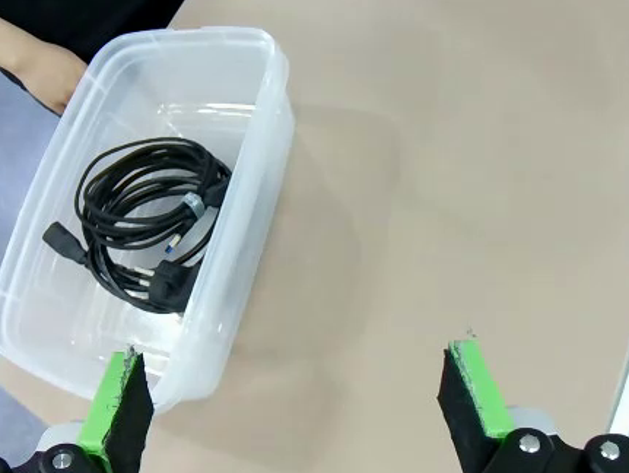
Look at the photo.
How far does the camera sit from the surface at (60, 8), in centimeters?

approximately 66.2 cm

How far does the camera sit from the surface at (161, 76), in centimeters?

approximately 51.0 cm

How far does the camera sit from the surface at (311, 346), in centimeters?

approximately 44.6 cm

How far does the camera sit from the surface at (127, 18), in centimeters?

approximately 74.9 cm

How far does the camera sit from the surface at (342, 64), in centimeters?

approximately 54.1 cm

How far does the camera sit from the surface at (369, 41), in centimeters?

approximately 54.3 cm

